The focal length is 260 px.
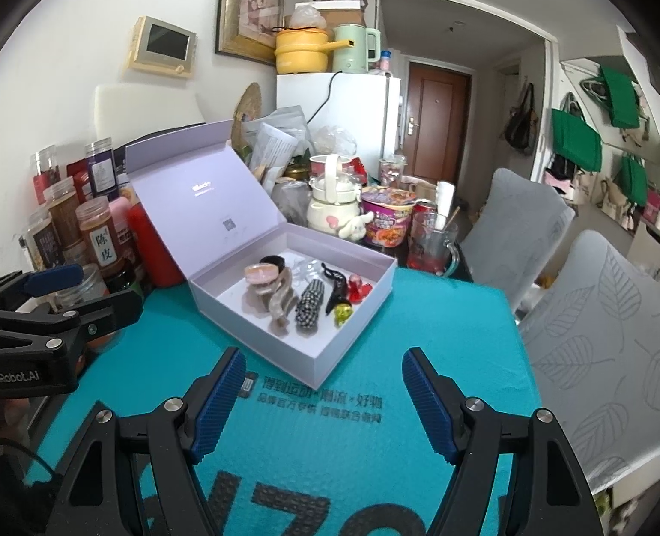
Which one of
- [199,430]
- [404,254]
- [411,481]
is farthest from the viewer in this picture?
[404,254]

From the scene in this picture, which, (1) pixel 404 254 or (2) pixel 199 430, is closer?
(2) pixel 199 430

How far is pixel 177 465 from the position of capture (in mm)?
45

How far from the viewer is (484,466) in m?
0.045

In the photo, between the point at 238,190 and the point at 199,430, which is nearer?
the point at 199,430

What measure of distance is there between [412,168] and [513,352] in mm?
3778

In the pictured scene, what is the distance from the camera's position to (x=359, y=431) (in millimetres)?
230

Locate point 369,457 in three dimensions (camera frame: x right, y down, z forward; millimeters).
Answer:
(39, 182, 205)

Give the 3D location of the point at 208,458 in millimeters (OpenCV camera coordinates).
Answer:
(-118, 185, 188)

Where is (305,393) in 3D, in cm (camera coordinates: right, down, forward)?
(-2.7, 13.9, 26.7)

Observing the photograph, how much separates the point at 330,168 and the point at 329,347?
0.284 metres

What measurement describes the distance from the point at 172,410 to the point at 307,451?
197mm

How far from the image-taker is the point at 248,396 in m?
0.257

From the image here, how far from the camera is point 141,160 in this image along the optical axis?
324mm

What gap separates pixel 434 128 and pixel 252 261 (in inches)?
148.19

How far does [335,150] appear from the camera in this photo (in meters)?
0.749

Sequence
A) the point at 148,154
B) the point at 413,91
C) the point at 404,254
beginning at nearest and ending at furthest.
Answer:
the point at 148,154 < the point at 404,254 < the point at 413,91

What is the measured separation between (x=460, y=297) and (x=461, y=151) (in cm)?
370.9

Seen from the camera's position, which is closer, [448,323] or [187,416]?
[187,416]

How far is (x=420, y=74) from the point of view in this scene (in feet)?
9.162

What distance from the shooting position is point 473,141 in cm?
288.8

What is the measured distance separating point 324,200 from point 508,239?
0.594 meters

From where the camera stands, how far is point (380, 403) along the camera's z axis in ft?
0.849
